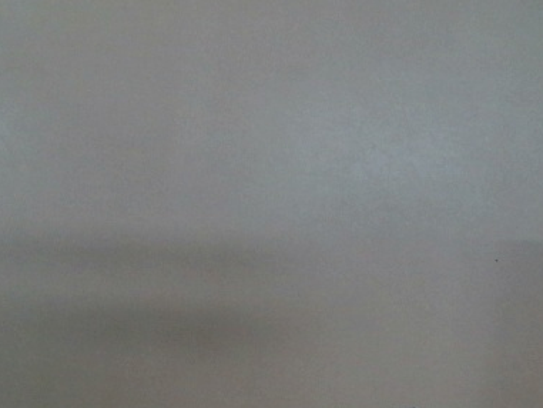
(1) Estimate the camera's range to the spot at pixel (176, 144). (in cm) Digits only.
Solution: 59.4
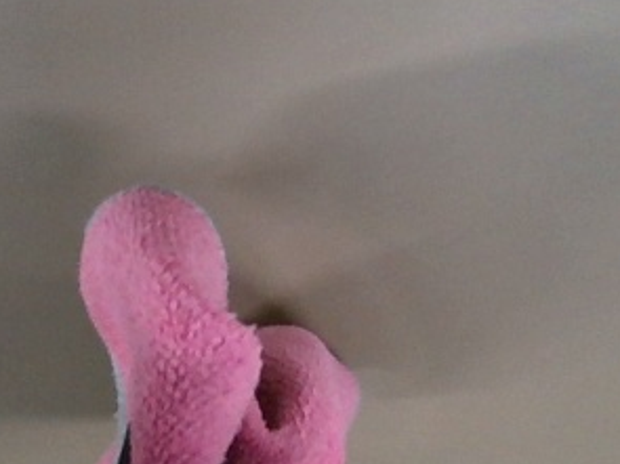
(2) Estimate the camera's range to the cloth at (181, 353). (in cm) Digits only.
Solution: 13.6
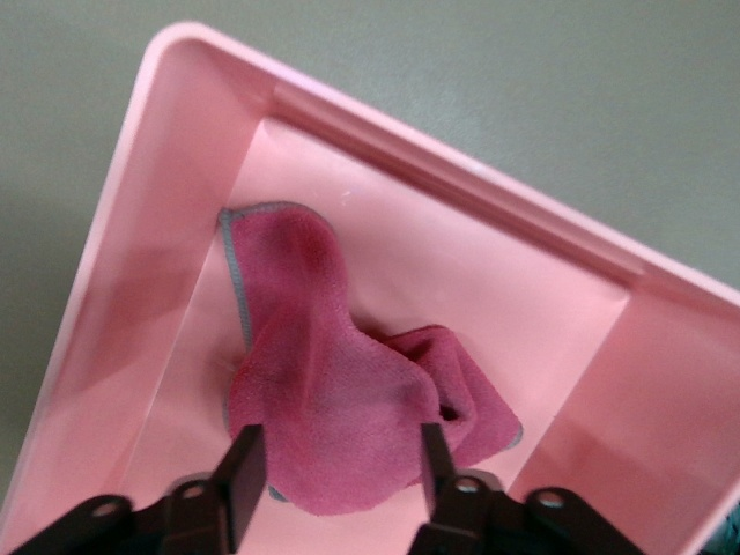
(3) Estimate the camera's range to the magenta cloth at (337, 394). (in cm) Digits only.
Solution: 21.2
